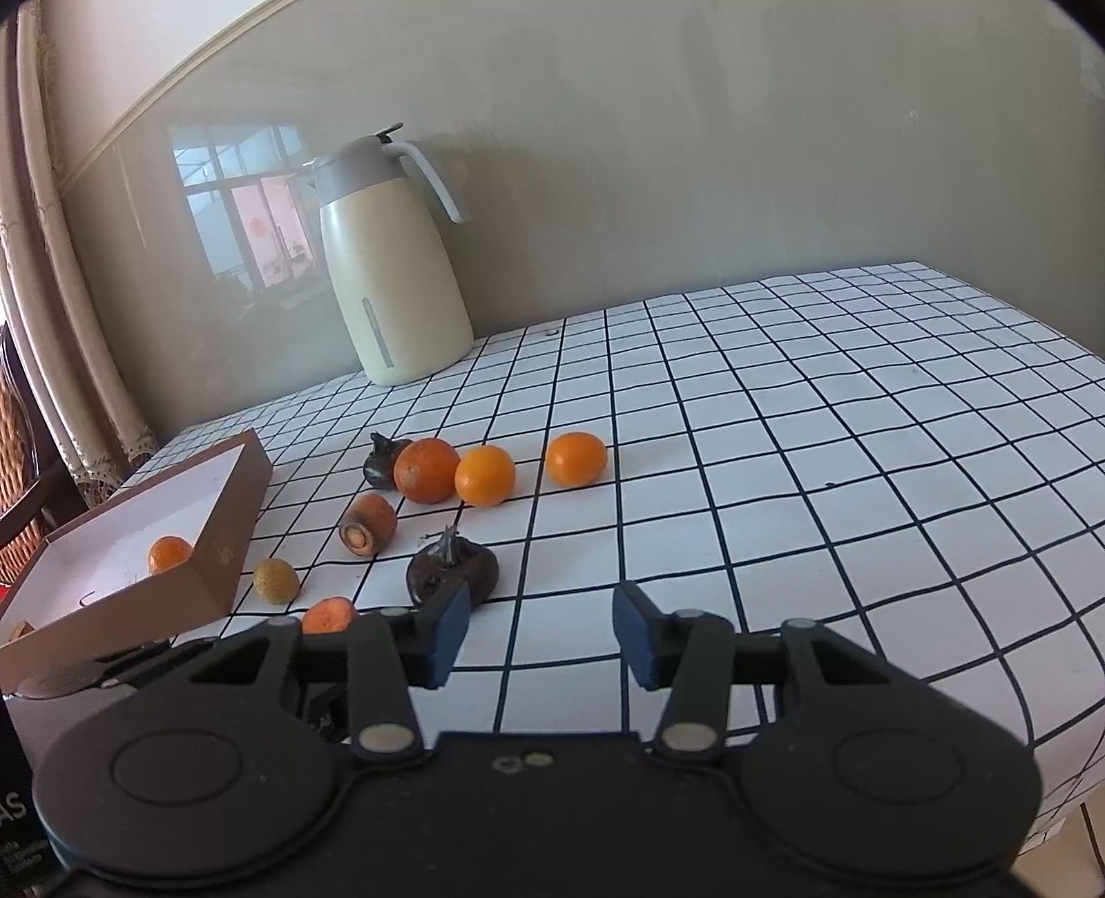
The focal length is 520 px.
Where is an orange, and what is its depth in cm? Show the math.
Location: (485, 472)
Opposite edges: (484, 445), (484, 506)
Size in pixels = 506 - 445 = 61 px
Physical size ≈ 3.5 cm
Depth = focal length × physical size / size in pixels = 520 × 3.5 / 61 = 29.8 cm
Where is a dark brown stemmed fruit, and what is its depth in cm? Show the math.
Location: (454, 556)
Opposite edges: (408, 565), (498, 567)
Size in pixels = √((498 - 408)² + (567 - 565)²) = 90 px
Physical size ≈ 4.2 cm
Depth = focal length × physical size / size in pixels = 520 × 4.2 / 90 = 24.3 cm
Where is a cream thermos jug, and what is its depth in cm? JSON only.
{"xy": [393, 275], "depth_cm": 48.3}
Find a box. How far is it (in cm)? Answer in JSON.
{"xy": [186, 500], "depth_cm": 42.4}
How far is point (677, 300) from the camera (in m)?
0.55
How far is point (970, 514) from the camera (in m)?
0.18
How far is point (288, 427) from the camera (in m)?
0.54
